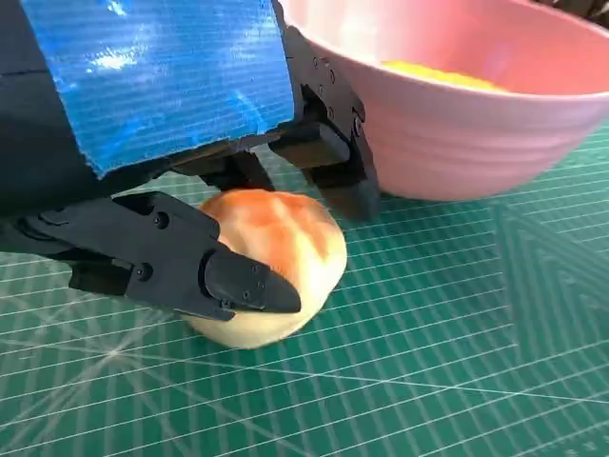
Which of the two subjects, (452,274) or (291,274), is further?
(452,274)

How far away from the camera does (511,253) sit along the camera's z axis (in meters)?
0.212

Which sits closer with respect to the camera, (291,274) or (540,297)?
(291,274)

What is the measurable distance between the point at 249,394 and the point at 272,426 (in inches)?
0.56

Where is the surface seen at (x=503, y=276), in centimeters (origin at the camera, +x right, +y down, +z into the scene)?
(10.7, 2.4, 19.9)

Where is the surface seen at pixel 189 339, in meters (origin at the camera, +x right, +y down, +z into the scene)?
(-0.047, 0.045, 0.154)

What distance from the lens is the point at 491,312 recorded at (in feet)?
0.593

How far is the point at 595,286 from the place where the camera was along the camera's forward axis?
0.658 feet

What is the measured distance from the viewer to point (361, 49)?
277 mm

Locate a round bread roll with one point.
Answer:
(269, 262)

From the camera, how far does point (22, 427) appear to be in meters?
0.125

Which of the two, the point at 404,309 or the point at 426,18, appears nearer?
the point at 404,309

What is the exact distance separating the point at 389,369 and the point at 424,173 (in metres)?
0.093

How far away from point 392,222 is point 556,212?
0.117m

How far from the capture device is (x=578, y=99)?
139mm

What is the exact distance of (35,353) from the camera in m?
0.142

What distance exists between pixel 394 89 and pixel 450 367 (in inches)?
4.65

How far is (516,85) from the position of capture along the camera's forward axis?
0.259m
